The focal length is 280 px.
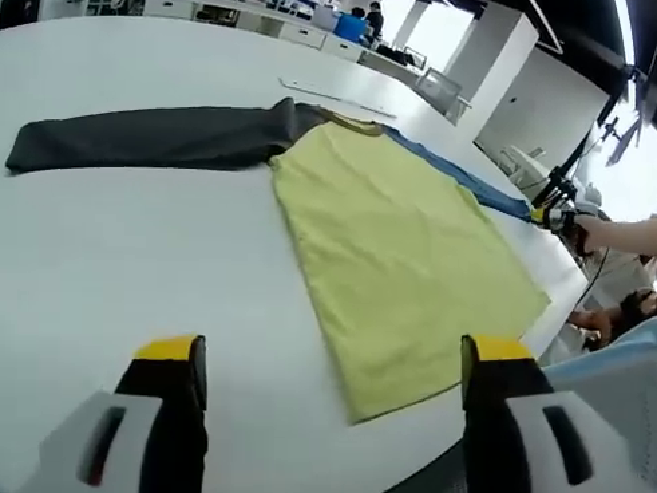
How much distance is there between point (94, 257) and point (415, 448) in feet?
0.779

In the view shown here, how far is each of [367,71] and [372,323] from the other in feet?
3.467

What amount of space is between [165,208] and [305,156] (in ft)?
0.568

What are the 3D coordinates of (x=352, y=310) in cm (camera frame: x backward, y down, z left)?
(-19.9, 4.6, -1.7)

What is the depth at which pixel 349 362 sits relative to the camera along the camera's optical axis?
0.170 m

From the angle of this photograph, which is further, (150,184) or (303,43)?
(303,43)

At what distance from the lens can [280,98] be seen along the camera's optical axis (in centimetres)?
41.0

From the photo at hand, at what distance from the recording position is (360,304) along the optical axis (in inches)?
8.08

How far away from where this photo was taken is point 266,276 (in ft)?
0.621

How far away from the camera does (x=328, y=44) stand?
198.1cm

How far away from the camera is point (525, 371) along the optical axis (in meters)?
0.072

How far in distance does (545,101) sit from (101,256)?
5.561 metres

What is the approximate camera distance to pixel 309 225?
23.7 cm

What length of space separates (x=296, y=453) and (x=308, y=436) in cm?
1.3

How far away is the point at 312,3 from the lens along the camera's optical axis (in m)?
3.954

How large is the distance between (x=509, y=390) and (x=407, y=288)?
17.2 cm

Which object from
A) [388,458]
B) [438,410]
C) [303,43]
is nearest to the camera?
[388,458]

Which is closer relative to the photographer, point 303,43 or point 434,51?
point 303,43

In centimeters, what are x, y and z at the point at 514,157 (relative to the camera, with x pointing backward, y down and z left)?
(-198.1, -73.6, -162.8)

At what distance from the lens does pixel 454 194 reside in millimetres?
424

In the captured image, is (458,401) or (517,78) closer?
(458,401)

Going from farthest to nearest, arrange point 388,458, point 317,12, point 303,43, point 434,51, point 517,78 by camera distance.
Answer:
1. point 434,51
2. point 517,78
3. point 317,12
4. point 303,43
5. point 388,458

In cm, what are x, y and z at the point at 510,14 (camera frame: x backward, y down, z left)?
(-252.1, -350.3, -286.5)
